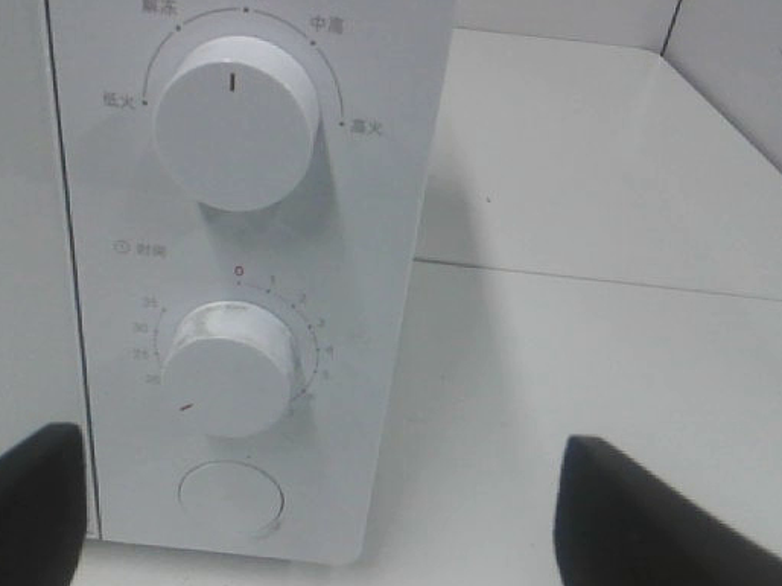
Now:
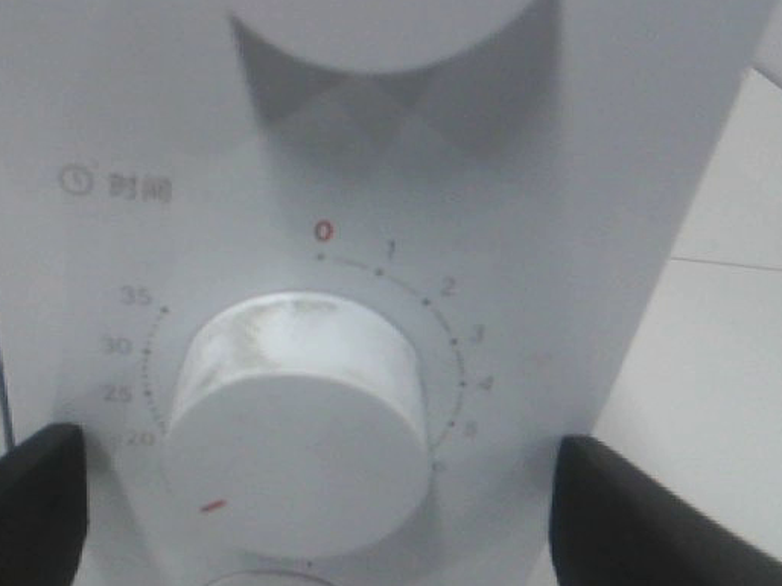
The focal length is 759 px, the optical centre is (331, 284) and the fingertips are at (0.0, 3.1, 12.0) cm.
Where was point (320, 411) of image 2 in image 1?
[233, 356]
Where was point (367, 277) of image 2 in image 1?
[262, 294]
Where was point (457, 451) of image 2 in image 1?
[320, 387]
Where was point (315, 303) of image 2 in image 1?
[237, 306]
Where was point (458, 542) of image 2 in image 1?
[330, 442]
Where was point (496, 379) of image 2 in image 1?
[334, 347]
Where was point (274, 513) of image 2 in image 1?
[217, 411]
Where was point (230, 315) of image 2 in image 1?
[196, 312]
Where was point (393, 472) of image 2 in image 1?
[273, 389]
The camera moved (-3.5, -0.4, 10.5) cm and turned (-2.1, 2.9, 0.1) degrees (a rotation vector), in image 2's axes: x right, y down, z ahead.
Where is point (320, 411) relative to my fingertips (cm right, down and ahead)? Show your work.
Same point in image 1: (233, 356)
Lens distortion: small
Without the rotation = (233, 356) rotated by (2.1, -2.9, -0.1) degrees = (194, 329)
Shift in x = 194 - 320 = -126 px
Pixels from centre = 194 - 331 = -137 px
Depth = (focal length * move right - pixels from centre * move ahead) / shift = (759 * (-3.5) - (-137) * 10.5) / (-126) = (-2656.5 - (-1438.5)) / (-126) = -1218 / (-126) = 9.7 cm
Right of the camera = (x - centre x) * depth / focal length = (320 - 331) * 9.7 / 759 = -0.1 cm
Down from the camera = (y - centre y) * depth / focal length = (411 - 284) * 9.7 / 759 = 1.6 cm
From the fingertips = (right, down, depth) - fingertips = (-0.1, 1.6, 9.7) - (0.0, 3.1, 12.0) = (-0.1, -1.5, -2.3) cm
If I closed now, would that point be between the fingertips? no
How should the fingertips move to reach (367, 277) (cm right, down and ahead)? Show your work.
Same point in image 1: (262, 294)
Lens distortion: small
Without the rotation = (262, 294) rotated by (2.1, -2.9, -0.1) degrees = (223, 266)
Shift in x = 223 - 367 = -144 px
Pixels from centre = 223 - 331 = -108 px
Depth = (focal length * move right - pixels from centre * move ahead) / shift = (759 * (-3.5) - (-108) * 10.5) / (-144) = (-2656.5 - (-1134)) / (-144) = -1522.5 / (-144) = 10.6 cm
Right of the camera = (x - centre x) * depth / focal length = (367 - 331) * 10.6 / 759 = 0.5 cm
Down from the camera = (y - centre y) * depth / focal length = (277 - 284) * 10.6 / 759 = -0.1 cm
From the fingertips = (right, down, depth) - fingertips = (0.5, -0.1, 10.6) - (0.0, 3.1, 12.0) = (0.5, -3.2, -1.4) cm
If I closed now, would that point be between the fingertips? no
